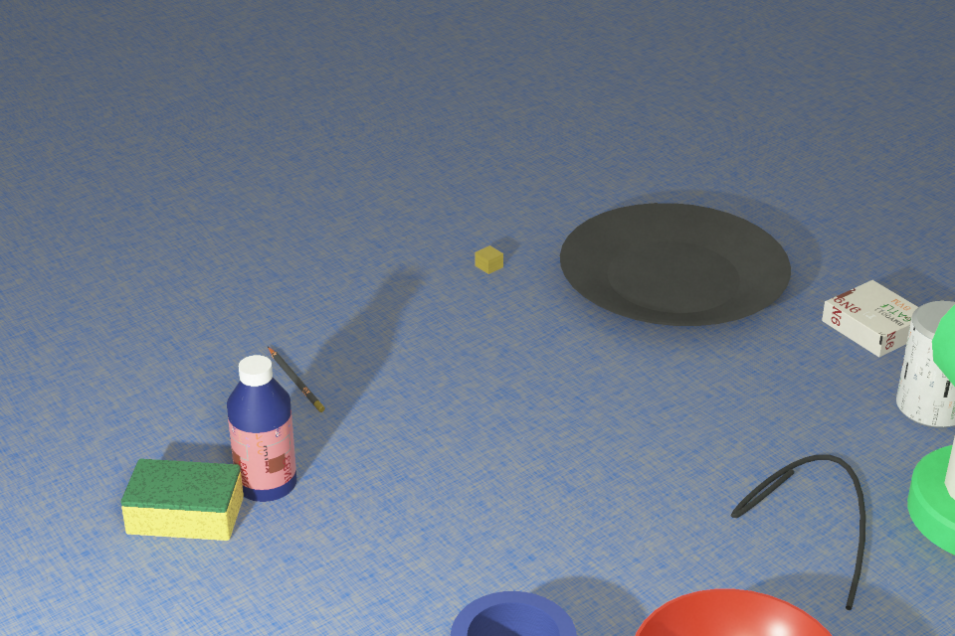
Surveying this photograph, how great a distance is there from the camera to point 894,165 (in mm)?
2048

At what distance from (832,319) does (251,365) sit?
2.175 feet

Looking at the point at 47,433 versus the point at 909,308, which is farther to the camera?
the point at 909,308

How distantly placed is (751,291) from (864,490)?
33.7 centimetres

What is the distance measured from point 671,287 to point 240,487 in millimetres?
576

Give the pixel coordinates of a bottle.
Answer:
(262, 432)

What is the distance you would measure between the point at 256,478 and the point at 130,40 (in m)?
1.082

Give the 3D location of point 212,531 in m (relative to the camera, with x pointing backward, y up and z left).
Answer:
(-1.452, -0.195, 0.242)

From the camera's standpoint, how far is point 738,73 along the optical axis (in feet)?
7.452

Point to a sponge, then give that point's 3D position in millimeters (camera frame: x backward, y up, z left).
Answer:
(182, 499), at (-1446, -165, 268)

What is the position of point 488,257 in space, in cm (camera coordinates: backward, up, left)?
(-182.7, 6.9, -1.3)

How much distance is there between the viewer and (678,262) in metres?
1.846

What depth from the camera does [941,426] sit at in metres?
1.593

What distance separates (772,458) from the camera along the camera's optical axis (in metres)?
1.559

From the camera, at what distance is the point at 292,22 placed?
241.4 centimetres

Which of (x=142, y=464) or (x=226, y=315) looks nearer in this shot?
(x=142, y=464)

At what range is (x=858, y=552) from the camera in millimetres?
1442

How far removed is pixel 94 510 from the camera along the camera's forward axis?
58.83 inches

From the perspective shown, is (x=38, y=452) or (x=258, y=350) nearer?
(x=38, y=452)
